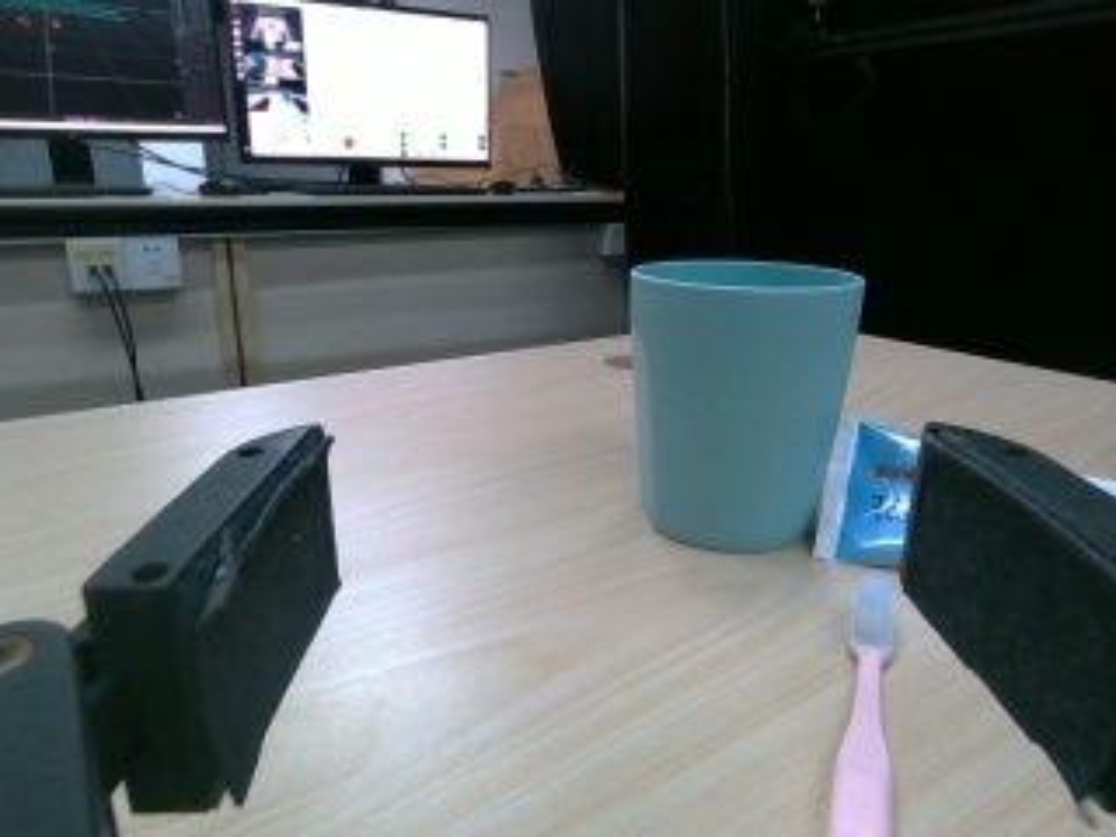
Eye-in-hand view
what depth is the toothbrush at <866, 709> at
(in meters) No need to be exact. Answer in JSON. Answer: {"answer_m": 0.20}
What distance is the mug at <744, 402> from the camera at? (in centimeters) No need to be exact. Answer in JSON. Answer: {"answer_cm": 26}
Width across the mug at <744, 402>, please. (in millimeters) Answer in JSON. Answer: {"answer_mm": 74}
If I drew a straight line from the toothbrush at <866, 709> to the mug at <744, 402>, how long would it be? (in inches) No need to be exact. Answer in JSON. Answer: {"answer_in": 4}
